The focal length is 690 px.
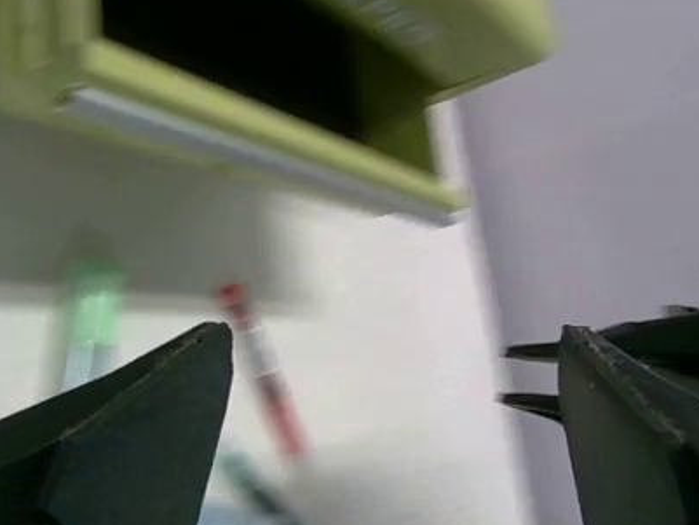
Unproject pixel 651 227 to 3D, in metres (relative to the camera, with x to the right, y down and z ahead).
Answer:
(0.318, -0.037, 0.695)

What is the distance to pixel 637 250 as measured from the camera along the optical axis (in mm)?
701

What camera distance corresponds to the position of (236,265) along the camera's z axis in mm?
434

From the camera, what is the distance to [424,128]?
0.410 metres

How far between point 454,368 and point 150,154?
1.173ft

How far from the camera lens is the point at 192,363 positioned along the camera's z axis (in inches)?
5.07

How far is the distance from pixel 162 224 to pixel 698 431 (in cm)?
34.9

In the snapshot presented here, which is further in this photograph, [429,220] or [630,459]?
[429,220]

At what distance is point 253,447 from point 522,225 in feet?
1.560

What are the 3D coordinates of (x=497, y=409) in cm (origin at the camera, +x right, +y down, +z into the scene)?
(15.4, 15.2, 69.8)

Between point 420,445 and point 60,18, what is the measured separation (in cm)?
43.4

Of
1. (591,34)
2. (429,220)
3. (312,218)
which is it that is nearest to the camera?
(429,220)

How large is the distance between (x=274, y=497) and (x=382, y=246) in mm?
243

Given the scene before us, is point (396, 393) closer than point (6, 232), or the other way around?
point (6, 232)

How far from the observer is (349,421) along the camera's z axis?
1.603 feet

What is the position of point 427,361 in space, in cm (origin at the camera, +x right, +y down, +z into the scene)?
(7.0, 8.8, 60.1)

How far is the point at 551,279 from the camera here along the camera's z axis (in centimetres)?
75.3

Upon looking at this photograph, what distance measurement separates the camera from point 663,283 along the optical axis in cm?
68.3

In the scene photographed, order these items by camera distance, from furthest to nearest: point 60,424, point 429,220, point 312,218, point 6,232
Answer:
1. point 312,218
2. point 429,220
3. point 6,232
4. point 60,424

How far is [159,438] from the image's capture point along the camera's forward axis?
0.113m

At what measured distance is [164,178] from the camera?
0.404 m

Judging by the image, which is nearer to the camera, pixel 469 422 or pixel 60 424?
pixel 60 424

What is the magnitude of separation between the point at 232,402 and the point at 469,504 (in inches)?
11.68
